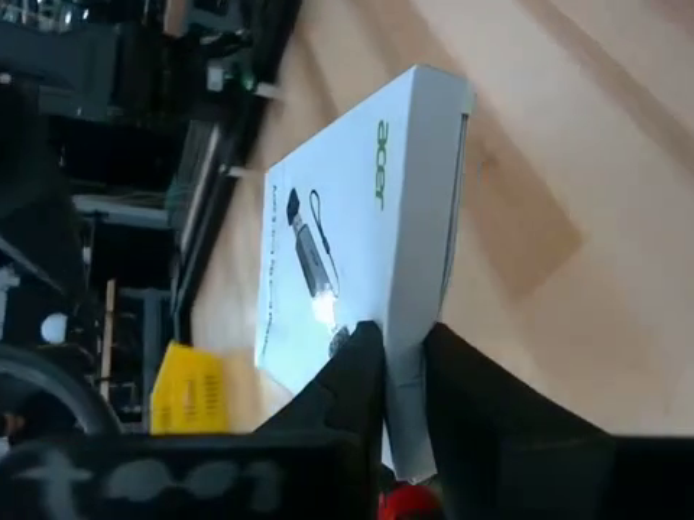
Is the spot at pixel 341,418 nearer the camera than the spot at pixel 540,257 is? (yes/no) Yes.
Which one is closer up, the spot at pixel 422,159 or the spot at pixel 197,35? The spot at pixel 422,159.
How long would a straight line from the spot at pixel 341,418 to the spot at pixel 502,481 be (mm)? 23 millimetres.
